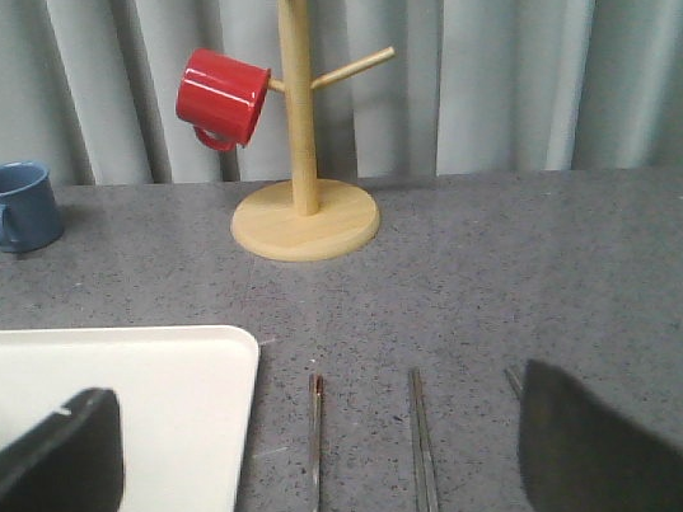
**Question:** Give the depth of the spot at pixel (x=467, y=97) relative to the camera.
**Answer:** Maybe 66.3 centimetres.

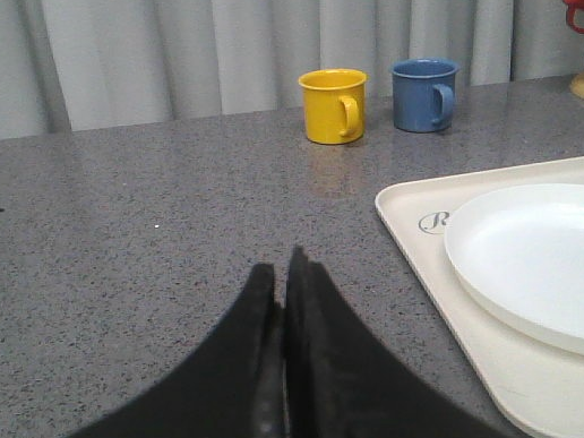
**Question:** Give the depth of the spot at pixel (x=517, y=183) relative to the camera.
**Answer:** Maybe 50.3 centimetres.

